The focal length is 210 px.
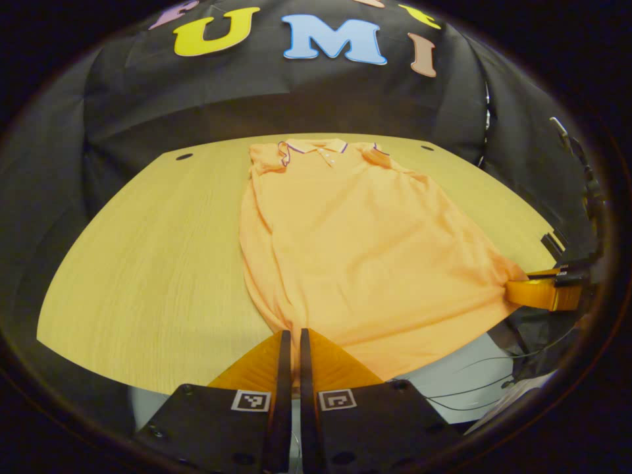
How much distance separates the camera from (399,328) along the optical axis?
0.522ft

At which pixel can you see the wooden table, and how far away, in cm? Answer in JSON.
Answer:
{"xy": [149, 276], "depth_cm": 18.3}

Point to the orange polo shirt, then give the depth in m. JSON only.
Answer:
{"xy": [360, 244], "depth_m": 0.242}

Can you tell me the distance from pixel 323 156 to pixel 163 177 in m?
0.407

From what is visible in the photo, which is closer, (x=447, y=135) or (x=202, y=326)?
(x=202, y=326)

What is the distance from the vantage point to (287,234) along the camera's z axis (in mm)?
250

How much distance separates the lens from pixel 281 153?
0.472 meters

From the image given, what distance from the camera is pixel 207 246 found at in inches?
9.04

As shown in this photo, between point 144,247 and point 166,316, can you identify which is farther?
point 144,247

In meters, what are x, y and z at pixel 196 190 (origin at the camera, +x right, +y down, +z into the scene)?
(-0.223, -0.102, 0.343)

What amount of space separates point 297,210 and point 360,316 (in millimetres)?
183

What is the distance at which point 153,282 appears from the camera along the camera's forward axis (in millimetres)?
178

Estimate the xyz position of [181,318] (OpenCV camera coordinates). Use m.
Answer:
(-0.123, 0.086, 0.152)

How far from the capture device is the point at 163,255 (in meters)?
0.211

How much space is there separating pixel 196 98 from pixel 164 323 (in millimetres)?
813

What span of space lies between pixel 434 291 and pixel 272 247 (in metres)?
0.185

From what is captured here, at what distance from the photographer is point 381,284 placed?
0.650ft

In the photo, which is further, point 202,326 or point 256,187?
point 256,187

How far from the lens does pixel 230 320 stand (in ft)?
0.524
